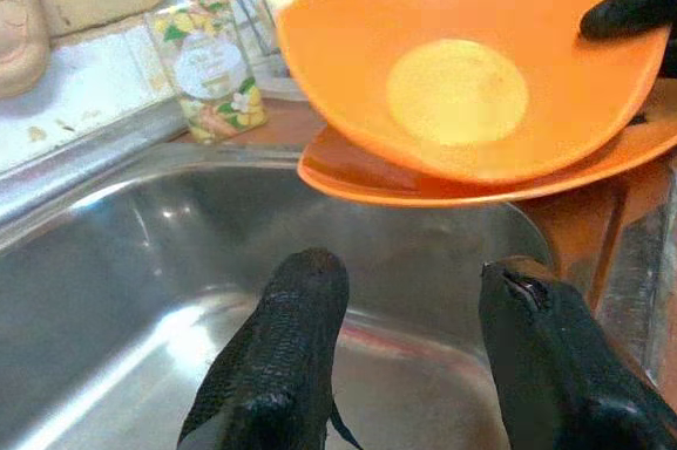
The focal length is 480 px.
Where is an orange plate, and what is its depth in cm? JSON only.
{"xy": [371, 8], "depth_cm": 29.6}
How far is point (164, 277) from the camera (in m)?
0.434
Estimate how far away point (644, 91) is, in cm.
23.4
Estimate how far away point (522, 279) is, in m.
0.083
